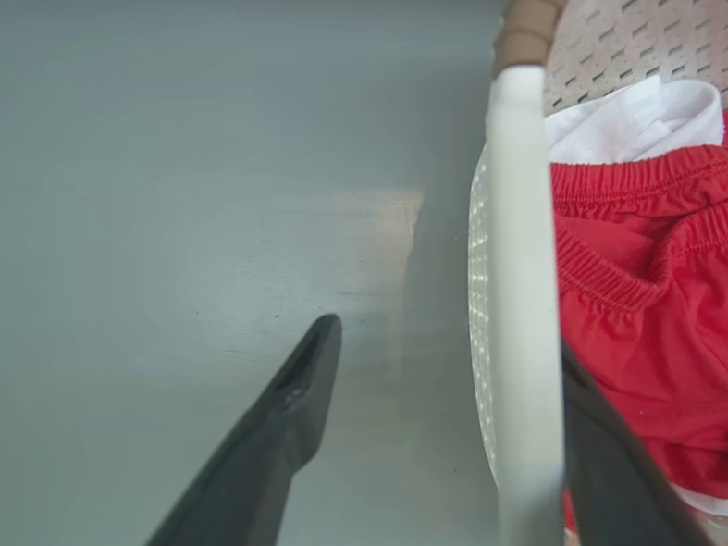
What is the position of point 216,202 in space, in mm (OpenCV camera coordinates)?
(-74, -36, 248)

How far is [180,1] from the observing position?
0.822 feet

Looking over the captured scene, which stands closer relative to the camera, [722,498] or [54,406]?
[722,498]

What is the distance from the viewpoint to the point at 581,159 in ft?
0.616

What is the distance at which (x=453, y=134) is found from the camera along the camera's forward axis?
242 millimetres

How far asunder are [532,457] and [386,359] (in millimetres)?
170

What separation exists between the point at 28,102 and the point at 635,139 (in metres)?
0.291

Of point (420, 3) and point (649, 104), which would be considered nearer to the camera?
point (649, 104)

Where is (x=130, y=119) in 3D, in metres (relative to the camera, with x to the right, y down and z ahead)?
(-0.116, -0.076, 0.249)

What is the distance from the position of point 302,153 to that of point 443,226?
0.083 meters

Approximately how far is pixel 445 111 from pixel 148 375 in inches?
8.09

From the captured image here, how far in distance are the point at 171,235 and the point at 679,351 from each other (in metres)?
0.248

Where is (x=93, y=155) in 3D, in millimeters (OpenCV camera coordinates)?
(-134, -58, 249)

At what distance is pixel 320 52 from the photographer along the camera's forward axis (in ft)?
0.816

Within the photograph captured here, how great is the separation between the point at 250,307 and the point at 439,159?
12.6 centimetres

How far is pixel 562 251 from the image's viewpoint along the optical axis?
0.545 ft

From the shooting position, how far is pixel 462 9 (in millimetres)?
246

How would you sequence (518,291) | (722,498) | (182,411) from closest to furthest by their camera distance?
(518,291)
(722,498)
(182,411)

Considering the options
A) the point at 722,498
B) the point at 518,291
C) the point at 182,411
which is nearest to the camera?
the point at 518,291

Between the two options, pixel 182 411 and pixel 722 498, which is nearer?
pixel 722 498

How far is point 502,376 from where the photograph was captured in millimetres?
76

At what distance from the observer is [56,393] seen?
242 mm

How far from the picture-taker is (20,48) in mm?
251
